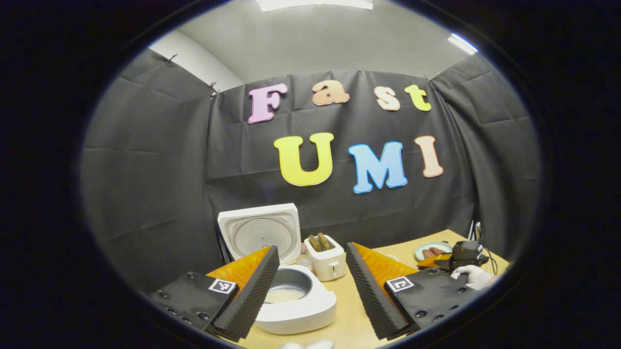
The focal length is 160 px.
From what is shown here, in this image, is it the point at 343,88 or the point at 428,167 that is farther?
the point at 343,88

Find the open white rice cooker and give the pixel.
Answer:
[291, 295]

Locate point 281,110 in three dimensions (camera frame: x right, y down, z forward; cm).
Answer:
(-18.9, -50.6, 94.3)

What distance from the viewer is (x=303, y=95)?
95.1cm

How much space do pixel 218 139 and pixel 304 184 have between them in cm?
69.0

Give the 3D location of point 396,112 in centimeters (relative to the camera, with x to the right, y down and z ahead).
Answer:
(61.5, -51.7, 88.3)

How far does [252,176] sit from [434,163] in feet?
3.98

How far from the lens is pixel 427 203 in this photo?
2.651 feet

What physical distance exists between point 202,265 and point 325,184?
96.0cm

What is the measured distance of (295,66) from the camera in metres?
1.78

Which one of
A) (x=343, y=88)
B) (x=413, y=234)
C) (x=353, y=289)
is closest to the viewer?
(x=353, y=289)

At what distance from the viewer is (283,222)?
471mm

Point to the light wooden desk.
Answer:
(349, 320)

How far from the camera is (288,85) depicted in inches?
37.62

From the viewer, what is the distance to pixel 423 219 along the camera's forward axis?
0.81m

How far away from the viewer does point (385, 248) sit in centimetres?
74.1

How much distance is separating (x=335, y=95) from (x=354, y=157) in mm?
522

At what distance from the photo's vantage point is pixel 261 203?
88.5 centimetres

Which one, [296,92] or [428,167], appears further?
[296,92]
